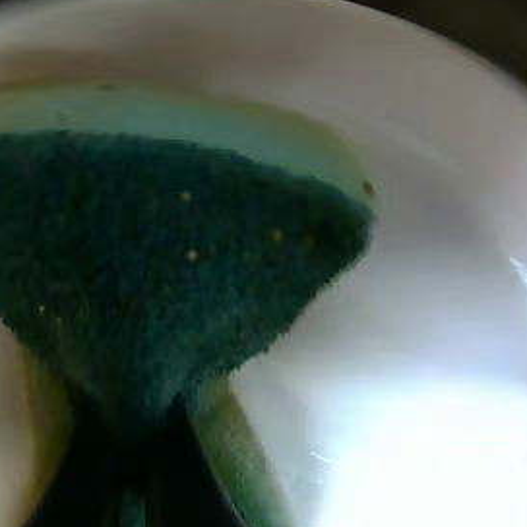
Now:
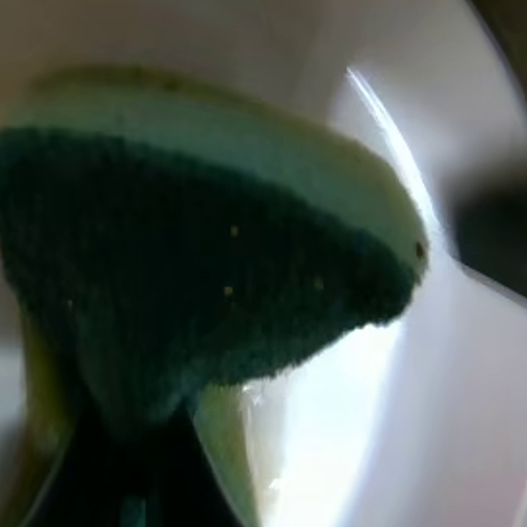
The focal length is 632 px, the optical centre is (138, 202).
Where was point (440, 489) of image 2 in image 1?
out of view
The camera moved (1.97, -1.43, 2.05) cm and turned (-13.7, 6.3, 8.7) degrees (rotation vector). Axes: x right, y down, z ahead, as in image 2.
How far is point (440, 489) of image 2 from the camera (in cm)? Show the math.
In image 1: out of view, so can't triangulate
Depth by eye ≈ 12.3 cm
